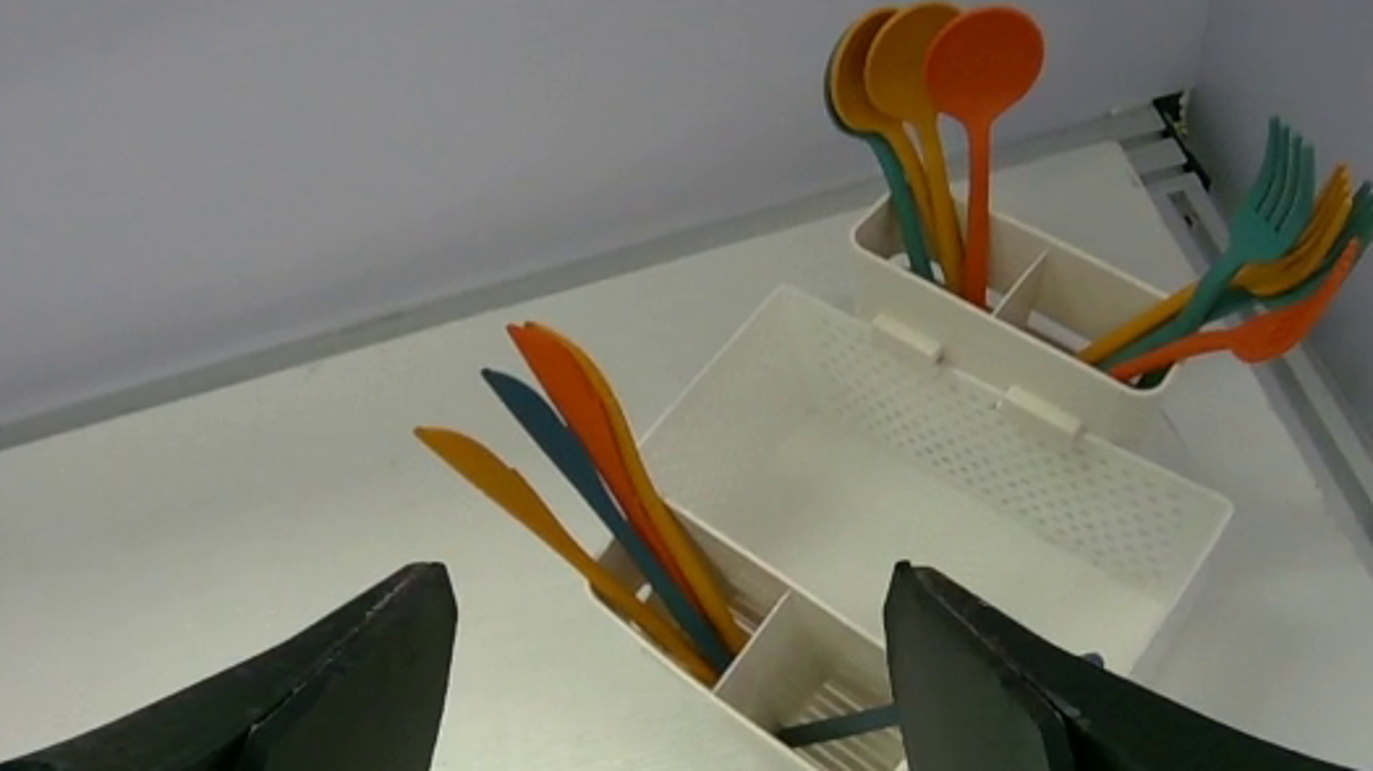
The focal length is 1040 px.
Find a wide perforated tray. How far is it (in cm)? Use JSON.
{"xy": [987, 474], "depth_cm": 44.9}
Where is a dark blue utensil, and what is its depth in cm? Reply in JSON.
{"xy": [846, 725], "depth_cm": 35.4}
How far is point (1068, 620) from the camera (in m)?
0.44
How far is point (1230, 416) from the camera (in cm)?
47.2
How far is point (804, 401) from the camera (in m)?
0.51
